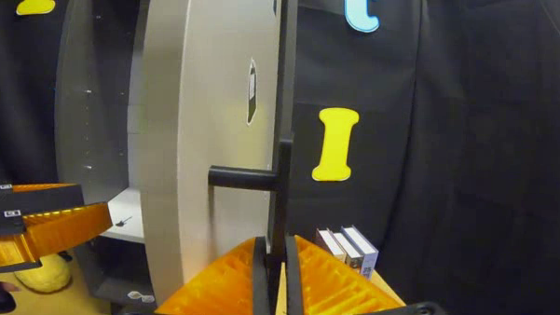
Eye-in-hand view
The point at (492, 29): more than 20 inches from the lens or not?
Yes.
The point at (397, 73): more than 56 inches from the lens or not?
No.
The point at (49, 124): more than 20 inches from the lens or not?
Yes.
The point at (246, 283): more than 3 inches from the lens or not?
Yes.
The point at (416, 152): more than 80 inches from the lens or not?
No.
